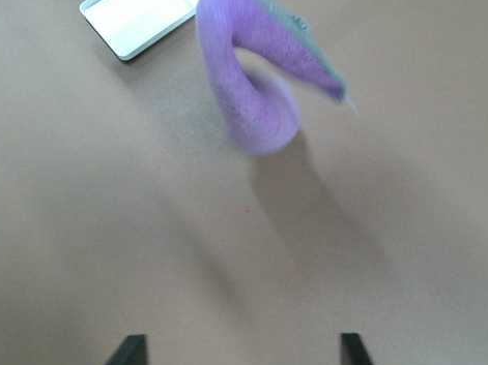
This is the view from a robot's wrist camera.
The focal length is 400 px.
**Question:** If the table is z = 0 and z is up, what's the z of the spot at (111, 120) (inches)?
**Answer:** approximately 0.0 inches

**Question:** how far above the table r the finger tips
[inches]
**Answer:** approximately 9.1 inches

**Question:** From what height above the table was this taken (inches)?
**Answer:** approximately 15.9 inches

